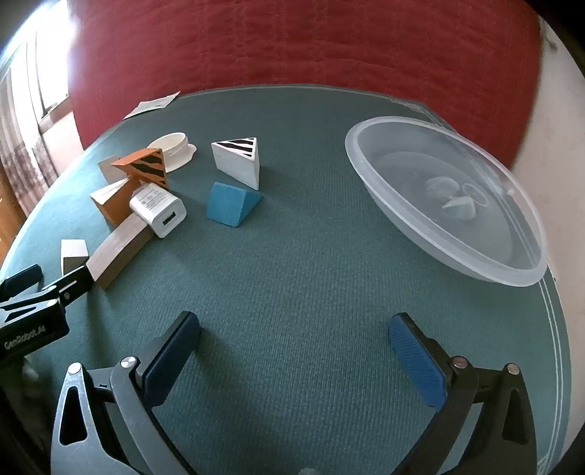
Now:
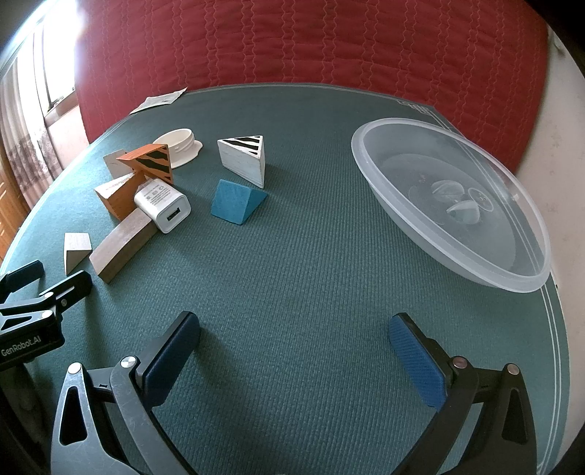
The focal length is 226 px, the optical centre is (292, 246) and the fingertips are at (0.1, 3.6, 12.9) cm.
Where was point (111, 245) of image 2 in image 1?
[107, 251]
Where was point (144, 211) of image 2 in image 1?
[140, 216]
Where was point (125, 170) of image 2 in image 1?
[120, 175]
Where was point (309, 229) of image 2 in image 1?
[304, 230]
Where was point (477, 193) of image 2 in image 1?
[471, 189]
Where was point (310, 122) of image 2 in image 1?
[302, 122]
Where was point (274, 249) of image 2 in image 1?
[270, 251]
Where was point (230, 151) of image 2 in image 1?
[224, 154]
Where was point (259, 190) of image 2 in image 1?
[254, 193]
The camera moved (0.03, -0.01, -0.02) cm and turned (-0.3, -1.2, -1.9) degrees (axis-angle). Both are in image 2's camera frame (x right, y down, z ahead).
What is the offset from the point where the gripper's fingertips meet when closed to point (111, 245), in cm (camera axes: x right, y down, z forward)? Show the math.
Same point in image 1: (107, 251)
Lens distortion: too large to triangulate
Depth ~ 12.5 cm
Right of the camera ~ -13.2 cm
Down from the camera ~ -0.1 cm
Offset = (right, down, depth) - fingertips = (-13.2, -0.1, 12.5) - (0.1, 3.6, 12.9) = (-13.3, -3.7, -0.4) cm
Would the fingertips close on that exact spot? no
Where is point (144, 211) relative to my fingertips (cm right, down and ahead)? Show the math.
Same point in image 1: (140, 216)
Lens distortion: too large to triangulate
Depth ~ 14.1 cm
Right of the camera ~ -11.1 cm
Down from the camera ~ -2.6 cm
Offset = (right, down, depth) - fingertips = (-11.1, -2.6, 14.1) - (0.1, 3.6, 12.9) = (-11.2, -6.2, 1.2) cm
Would the fingertips close on that exact spot? no
